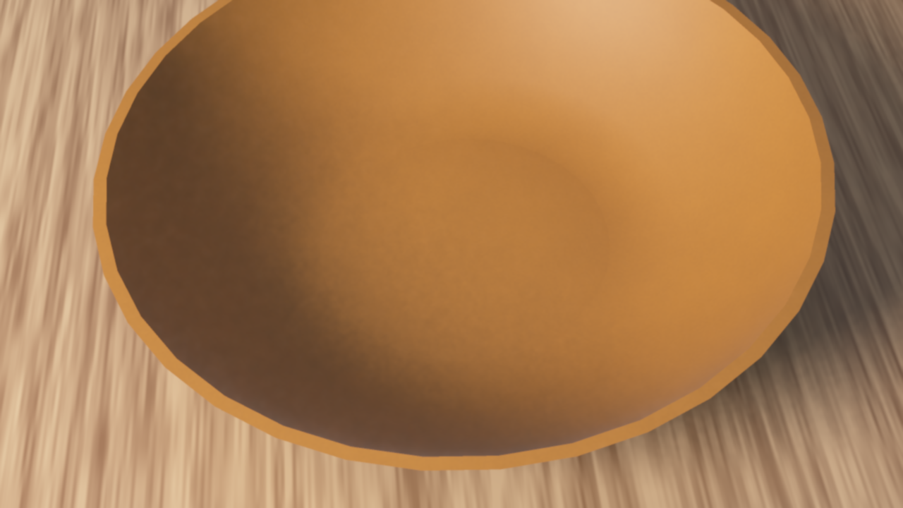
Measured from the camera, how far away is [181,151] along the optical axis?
0.31 m

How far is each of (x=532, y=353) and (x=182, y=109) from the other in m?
0.11

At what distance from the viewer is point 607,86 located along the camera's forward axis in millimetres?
337

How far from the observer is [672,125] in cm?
32.5

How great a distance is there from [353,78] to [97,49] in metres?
0.09

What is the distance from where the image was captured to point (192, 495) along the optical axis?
27.7 cm

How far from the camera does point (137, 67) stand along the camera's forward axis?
36.9 cm

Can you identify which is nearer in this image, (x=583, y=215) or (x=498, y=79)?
(x=583, y=215)

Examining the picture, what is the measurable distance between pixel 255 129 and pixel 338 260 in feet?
0.15

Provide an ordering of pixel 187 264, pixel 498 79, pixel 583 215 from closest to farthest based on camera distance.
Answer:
pixel 187 264, pixel 583 215, pixel 498 79

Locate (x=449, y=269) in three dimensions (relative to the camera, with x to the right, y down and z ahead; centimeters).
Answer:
(0.0, 0.4, 31.0)

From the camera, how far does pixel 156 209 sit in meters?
0.30

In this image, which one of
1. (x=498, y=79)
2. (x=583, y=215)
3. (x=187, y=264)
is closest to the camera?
(x=187, y=264)

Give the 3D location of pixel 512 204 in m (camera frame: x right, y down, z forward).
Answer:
(0.016, -0.013, 0.323)

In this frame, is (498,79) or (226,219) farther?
(498,79)

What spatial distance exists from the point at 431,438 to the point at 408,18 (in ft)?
0.44

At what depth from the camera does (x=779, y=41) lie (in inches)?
14.40

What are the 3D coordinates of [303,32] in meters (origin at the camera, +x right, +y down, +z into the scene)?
(-0.040, -0.061, 0.339)

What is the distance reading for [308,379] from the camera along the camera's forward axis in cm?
28.2

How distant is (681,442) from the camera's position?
0.28 metres

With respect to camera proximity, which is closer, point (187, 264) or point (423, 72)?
point (187, 264)

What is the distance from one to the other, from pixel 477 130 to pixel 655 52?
0.05m

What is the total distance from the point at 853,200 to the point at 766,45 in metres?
0.05
